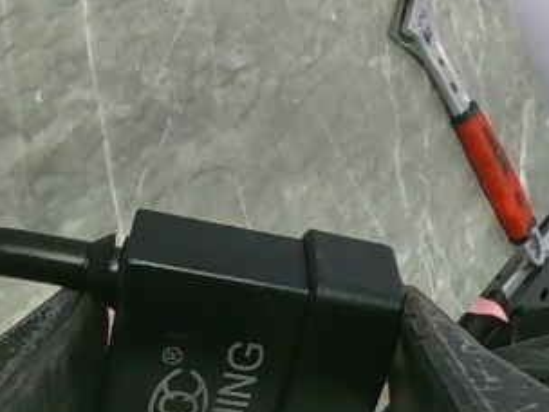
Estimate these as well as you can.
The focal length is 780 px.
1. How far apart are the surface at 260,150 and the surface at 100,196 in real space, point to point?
10.6 cm
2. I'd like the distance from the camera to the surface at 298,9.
47.1 cm
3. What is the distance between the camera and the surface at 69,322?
11.7 cm
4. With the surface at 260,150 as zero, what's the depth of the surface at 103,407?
-28.1 cm
